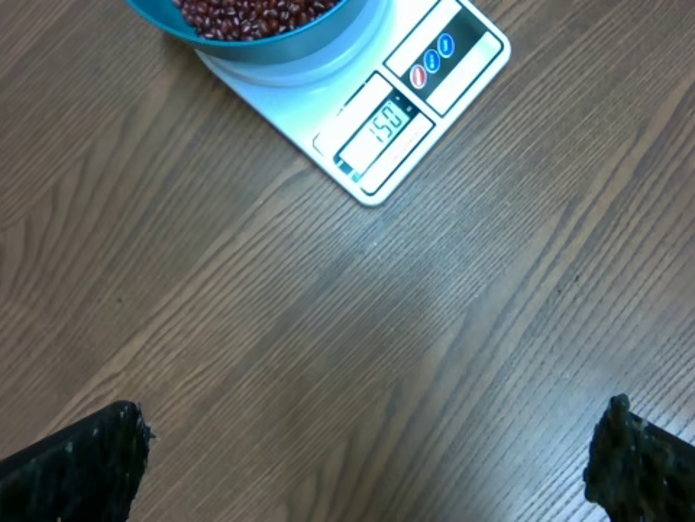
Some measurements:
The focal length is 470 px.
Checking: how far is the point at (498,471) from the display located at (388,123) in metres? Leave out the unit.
0.252
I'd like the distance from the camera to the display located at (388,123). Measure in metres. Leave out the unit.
0.321
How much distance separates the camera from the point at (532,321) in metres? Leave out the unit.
0.322
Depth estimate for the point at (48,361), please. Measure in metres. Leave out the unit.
0.357
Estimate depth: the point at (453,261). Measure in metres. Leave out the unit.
0.329
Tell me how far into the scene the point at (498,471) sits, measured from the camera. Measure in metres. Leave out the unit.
0.319
